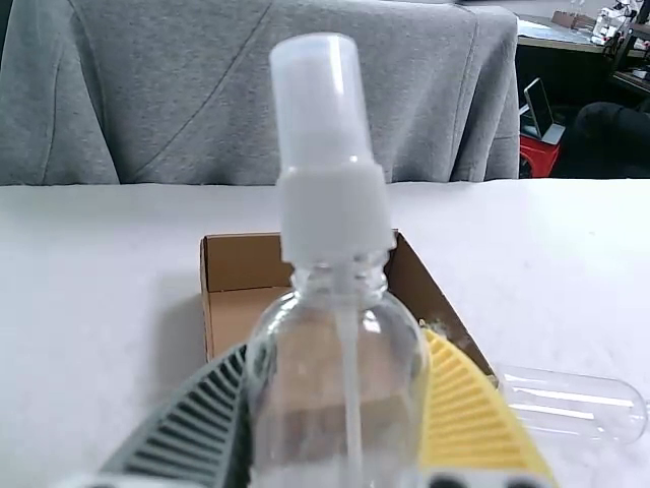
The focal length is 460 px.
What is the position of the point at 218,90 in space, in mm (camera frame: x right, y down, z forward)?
(-103, -148, 438)

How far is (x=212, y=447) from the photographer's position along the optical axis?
0.361ft

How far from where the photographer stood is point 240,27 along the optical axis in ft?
1.33

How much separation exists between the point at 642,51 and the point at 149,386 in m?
2.59

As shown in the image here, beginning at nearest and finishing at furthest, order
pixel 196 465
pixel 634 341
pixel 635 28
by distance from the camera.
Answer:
1. pixel 196 465
2. pixel 634 341
3. pixel 635 28

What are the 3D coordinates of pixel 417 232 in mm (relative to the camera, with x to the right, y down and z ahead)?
(89, -14, 447)

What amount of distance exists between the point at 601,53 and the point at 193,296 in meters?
2.44

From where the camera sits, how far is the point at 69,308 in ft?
1.06

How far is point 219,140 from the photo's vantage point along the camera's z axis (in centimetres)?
46.8

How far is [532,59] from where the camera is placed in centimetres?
210.8

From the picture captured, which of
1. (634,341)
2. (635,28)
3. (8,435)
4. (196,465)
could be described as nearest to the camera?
(196,465)

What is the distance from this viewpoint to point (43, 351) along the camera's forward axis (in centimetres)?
29.3

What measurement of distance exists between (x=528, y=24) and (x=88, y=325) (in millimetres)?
2487

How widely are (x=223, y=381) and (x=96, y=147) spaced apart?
1.286ft

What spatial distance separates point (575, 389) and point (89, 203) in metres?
0.44

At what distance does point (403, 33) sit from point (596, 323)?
30.4 cm

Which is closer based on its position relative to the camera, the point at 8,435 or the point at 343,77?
the point at 343,77

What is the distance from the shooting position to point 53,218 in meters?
0.42

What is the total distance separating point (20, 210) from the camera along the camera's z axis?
42.1 centimetres

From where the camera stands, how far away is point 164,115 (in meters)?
0.44

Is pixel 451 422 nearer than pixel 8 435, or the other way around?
pixel 451 422

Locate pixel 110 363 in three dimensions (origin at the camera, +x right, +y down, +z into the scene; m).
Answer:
(-0.136, 0.073, 0.288)

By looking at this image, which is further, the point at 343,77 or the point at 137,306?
the point at 137,306
